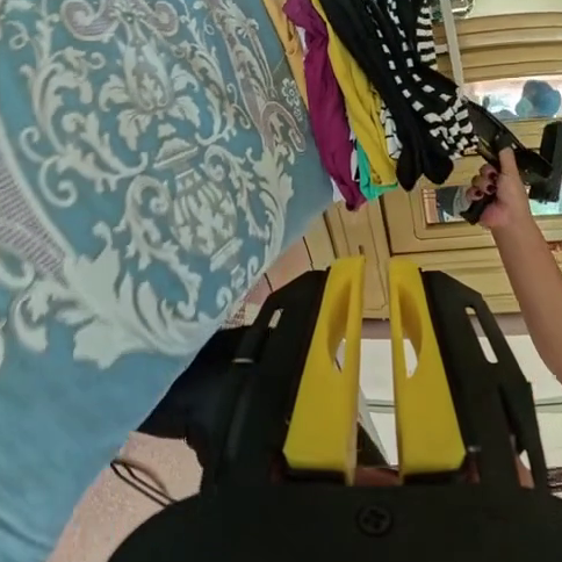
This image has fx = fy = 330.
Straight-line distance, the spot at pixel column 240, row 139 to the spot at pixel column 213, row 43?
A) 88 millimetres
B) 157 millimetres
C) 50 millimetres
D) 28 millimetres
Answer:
A) 88 millimetres
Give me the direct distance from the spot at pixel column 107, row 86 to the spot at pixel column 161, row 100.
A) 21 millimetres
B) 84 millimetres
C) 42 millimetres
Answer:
C) 42 millimetres
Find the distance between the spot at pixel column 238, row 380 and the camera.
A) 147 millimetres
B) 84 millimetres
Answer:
B) 84 millimetres
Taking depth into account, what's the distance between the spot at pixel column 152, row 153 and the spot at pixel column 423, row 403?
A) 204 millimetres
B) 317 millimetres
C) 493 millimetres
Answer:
A) 204 millimetres
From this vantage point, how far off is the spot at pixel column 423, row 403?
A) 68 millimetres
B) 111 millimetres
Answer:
A) 68 millimetres
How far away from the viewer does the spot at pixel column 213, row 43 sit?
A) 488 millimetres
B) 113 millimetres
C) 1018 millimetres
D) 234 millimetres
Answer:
D) 234 millimetres
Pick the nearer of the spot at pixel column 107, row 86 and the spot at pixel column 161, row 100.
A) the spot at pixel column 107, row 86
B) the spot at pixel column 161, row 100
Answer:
A) the spot at pixel column 107, row 86
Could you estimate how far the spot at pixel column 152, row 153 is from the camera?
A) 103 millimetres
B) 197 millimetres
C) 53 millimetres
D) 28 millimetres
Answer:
B) 197 millimetres
